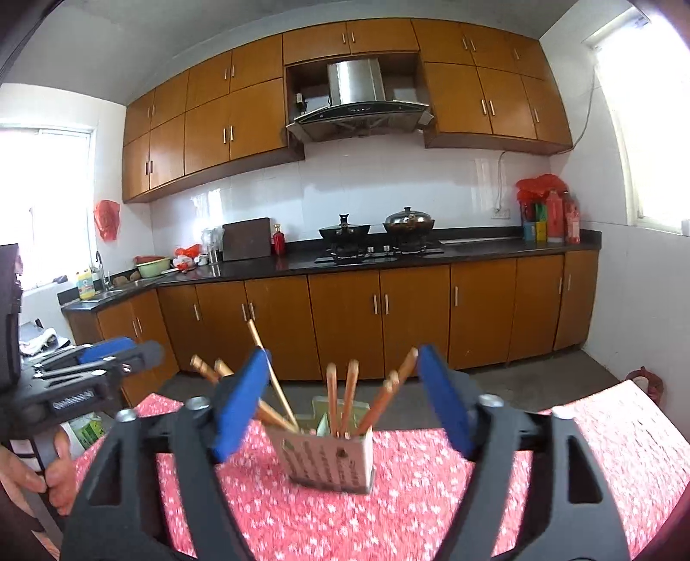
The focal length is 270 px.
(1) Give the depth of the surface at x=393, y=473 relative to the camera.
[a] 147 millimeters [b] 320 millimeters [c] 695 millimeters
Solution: [b] 320 millimeters
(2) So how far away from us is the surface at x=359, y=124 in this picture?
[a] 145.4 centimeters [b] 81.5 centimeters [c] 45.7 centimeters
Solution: [a] 145.4 centimeters
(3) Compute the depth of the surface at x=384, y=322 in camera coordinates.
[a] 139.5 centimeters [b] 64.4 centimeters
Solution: [a] 139.5 centimeters
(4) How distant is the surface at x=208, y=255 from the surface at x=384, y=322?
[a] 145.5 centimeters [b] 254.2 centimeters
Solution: [a] 145.5 centimeters
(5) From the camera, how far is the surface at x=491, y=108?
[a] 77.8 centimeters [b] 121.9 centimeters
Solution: [b] 121.9 centimeters
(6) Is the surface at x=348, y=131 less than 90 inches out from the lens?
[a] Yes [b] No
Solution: [a] Yes
